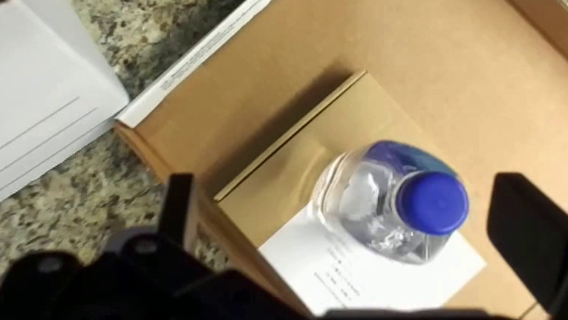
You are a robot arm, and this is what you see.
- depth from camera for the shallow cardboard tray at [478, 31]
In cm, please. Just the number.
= 46.9
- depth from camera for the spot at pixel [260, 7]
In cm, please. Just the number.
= 45.0
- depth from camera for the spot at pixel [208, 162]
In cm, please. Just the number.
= 44.8
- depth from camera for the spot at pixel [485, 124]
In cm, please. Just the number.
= 46.3
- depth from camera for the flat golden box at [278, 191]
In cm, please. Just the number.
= 42.3
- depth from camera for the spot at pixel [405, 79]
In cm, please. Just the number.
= 46.1
